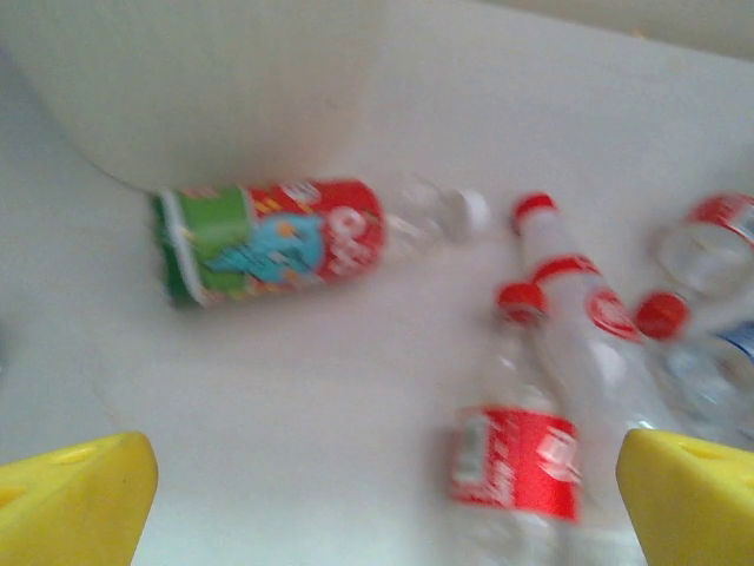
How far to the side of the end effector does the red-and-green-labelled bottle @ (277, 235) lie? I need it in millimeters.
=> Something like 54 mm left.
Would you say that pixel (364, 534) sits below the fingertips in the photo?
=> Yes.
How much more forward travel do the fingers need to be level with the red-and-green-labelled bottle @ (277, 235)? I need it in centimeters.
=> 15.5 cm or so.
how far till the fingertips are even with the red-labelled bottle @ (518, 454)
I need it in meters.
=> 0.092 m or so.
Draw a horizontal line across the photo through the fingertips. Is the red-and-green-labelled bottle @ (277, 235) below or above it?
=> In the photo, the red-and-green-labelled bottle @ (277, 235) is above the fingertips.
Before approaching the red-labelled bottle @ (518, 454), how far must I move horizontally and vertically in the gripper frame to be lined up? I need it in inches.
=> Shift 2.5 in right and 3.8 in down.
